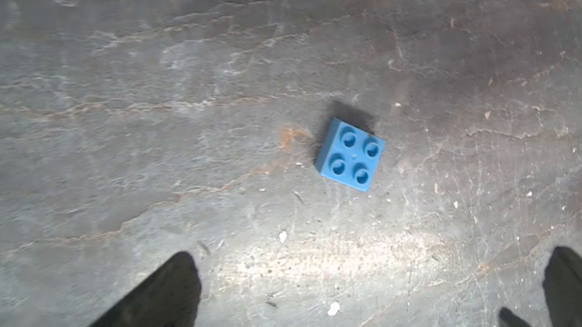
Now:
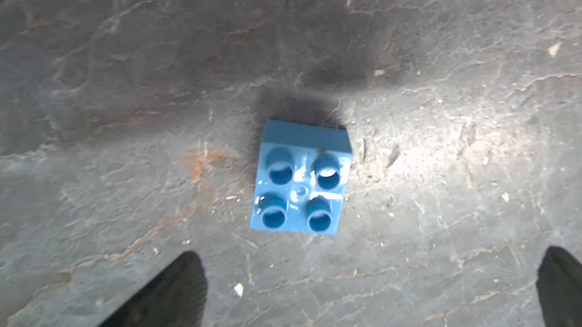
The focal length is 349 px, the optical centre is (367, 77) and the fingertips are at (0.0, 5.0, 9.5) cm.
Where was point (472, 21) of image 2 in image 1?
[448, 88]
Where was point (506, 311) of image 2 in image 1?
[449, 299]
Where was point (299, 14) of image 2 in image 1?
[364, 62]
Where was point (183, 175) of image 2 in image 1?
[276, 141]
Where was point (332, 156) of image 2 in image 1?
[375, 140]
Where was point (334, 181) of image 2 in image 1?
[373, 153]
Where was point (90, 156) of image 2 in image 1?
[228, 114]
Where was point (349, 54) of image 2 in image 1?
[384, 90]
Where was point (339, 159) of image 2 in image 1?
[378, 142]
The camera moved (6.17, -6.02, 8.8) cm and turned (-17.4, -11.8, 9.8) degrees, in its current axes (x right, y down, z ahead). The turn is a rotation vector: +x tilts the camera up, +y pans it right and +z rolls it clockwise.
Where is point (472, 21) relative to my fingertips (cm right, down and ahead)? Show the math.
Same point in image 1: (448, 88)
Lens distortion: small, but non-square pixels can throw off triangulation
Estimated depth ≈ 14.0 cm
Right of the camera = (x − centre x) × depth ÷ focal length = (472 − 367) × 14.0 ÷ 349 = 4.2 cm
Down from the camera = (y − centre y) × depth ÷ focal length = (21 − 77) × 14.0 ÷ 349 = -2.2 cm
From the fingertips = (right, down, depth) − fingertips = (4.2, -2.2, 14.0) − (0.0, 5.0, 9.5) = (4.2, -7.2, 4.5) cm
Is that point where the fingertips would close? no
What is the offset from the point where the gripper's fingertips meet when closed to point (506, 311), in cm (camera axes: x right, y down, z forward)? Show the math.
Same point in image 1: (449, 299)
Lens distortion: small
Without the rotation = (449, 299) rotated by (17.4, 11.8, -9.8) degrees = (541, 161)
Shift in y = 161 − 311 = -150 px
Pixels from centre = 161 − 77 = 84 px
Depth = (focal length × move down − pixels from centre × move ahead) ÷ shift = (349 × (-6.02) − 84 × 8.8) ÷ (-150) = (-2100.98 − 739.2) ÷ (-150) = -2840.18 ÷ (-150) = 18.9 cm
Right of the camera ≈ 7.6 cm
Down from the camera ≈ 11.9 cm
From the fingertips = (right, down, depth) − fingertips = (7.6, 11.9, 18.9) − (0.0, 5.0, 9.5) = (7.6, 6.9, 9.4) cm
Is that point where the fingertips would close? no
